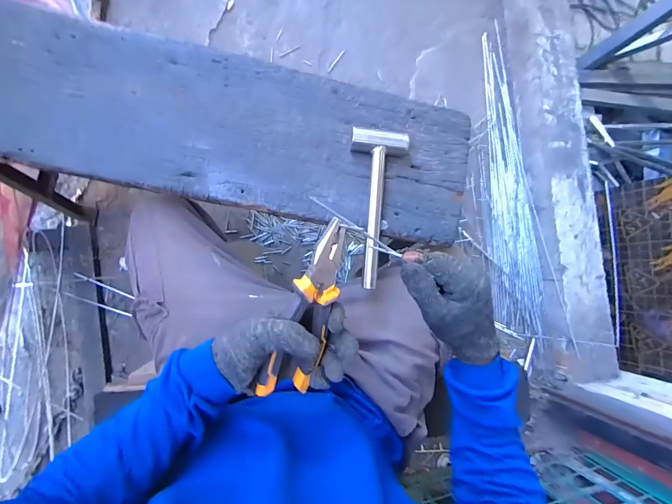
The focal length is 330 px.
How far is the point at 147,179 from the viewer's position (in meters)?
0.511

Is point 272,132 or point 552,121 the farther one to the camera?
point 552,121

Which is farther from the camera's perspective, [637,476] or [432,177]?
[637,476]

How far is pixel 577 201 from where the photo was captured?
3.253ft

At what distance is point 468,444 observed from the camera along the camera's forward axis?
0.391 metres

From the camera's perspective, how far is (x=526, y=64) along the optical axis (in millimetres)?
1026

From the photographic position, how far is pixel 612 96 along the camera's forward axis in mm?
1268

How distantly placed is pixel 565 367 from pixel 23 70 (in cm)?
138.0

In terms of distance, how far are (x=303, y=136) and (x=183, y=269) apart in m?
0.291

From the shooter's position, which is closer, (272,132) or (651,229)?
(272,132)

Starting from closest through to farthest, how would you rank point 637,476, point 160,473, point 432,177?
point 160,473
point 432,177
point 637,476

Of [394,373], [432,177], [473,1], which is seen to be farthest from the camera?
[473,1]

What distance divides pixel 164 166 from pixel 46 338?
2.042ft

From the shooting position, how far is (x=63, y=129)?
494 mm

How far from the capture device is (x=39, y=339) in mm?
801

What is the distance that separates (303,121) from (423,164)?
22.0cm

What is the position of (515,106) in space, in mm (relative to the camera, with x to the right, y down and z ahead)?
(581, -472, 1077)

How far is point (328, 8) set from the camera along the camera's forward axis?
1.023 metres

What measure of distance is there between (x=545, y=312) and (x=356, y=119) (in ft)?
2.751

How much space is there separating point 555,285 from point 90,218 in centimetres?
130.1

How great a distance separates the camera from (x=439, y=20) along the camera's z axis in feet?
3.484

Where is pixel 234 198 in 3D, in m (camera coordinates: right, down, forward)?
(-0.161, -0.084, 0.527)

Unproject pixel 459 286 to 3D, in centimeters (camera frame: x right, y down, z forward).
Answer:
(13.2, 3.7, 35.3)
